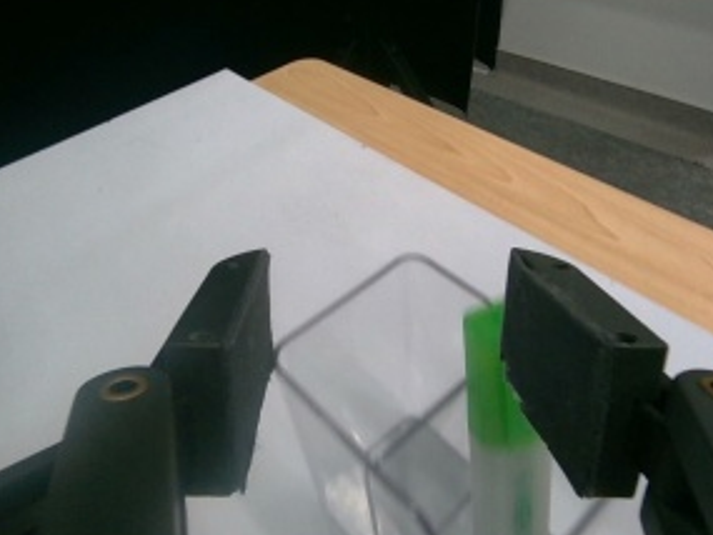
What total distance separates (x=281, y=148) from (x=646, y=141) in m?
1.421

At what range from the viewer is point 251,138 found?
42.7 centimetres

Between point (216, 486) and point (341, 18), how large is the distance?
4.569ft

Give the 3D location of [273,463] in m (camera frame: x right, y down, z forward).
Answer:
(-0.036, 0.086, 0.239)

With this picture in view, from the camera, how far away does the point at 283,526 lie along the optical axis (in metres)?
0.220

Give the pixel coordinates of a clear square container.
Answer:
(361, 376)

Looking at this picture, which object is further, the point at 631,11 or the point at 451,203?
the point at 631,11

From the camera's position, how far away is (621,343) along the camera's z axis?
72mm

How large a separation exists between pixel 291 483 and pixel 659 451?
18.9 centimetres

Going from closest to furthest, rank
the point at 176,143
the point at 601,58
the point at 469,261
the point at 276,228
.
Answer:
1. the point at 469,261
2. the point at 276,228
3. the point at 176,143
4. the point at 601,58

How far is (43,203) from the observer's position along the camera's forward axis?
387mm

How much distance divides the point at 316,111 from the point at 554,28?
4.681 feet

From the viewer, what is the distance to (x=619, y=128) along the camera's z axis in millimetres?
1571

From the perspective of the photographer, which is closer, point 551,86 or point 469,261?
point 469,261

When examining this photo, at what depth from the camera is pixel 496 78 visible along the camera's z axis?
182.2cm

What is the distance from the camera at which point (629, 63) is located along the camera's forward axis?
1.544 m

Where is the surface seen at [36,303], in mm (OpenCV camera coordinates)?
(-191, 22, 317)

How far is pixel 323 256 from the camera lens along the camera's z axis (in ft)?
1.078
